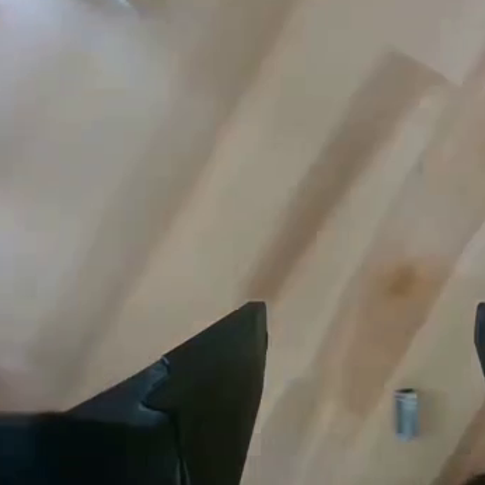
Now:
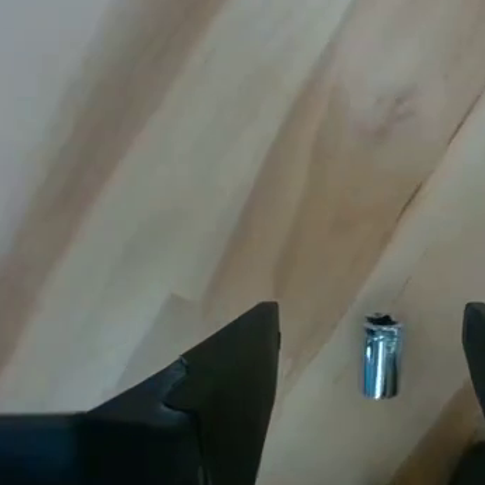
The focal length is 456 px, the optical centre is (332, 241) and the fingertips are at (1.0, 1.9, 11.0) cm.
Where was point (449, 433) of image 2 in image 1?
[459, 466]
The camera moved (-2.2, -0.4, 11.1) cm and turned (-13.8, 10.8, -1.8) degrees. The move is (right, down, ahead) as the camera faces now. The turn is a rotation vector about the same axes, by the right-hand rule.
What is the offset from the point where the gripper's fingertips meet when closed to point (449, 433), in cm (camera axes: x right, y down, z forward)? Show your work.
Match in image 1: (459, 466)
Lens distortion: small
With the camera's turn undone = (459, 466) rotated by (13.8, -10.8, 1.8) degrees = (359, 339)
Shift in y = 339 - 433 = -94 px
Pixels from centre = 339 - 241 = 98 px
Depth = (focal length × move down - pixels from centre × move ahead) / shift = (456 × (-0.4) - 98 × 11.1) / (-94) = (-182.4 - 1087.8) / (-94) = -1270.2 / (-94) = 13.5 cm
Right of the camera = (x - centre x) × depth / focal length = (449 - 332) × 13.5 / 456 = 3.5 cm
Down from the camera = (y - centre y) × depth / focal length = (433 - 241) × 13.5 / 456 = 5.7 cm
Offset = (right, down, depth) - fingertips = (3.5, 5.7, 13.5) - (1.0, 1.9, 11.0) = (2.5, 3.8, 2.5) cm
Would closing now pinch that exact spot? no
